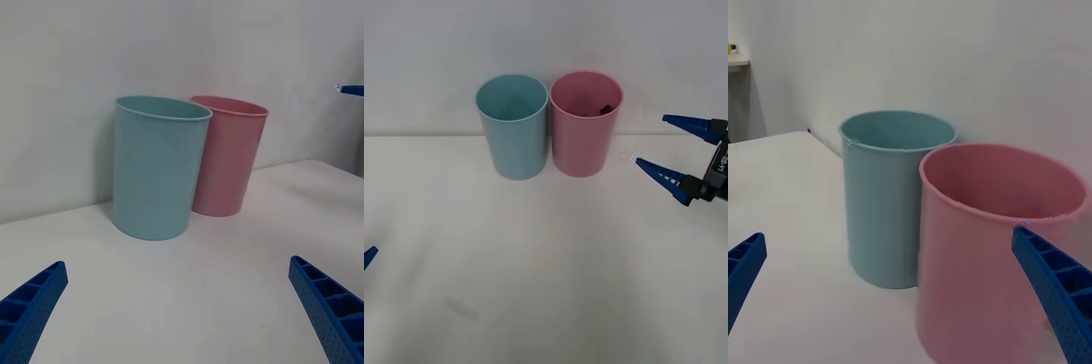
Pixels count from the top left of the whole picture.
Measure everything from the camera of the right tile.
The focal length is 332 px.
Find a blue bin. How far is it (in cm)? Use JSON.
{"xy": [891, 202], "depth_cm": 41.6}
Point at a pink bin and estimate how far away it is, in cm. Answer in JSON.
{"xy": [999, 278], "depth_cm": 29.2}
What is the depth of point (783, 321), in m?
0.42
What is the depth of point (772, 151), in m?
0.91
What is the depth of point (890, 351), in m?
0.39
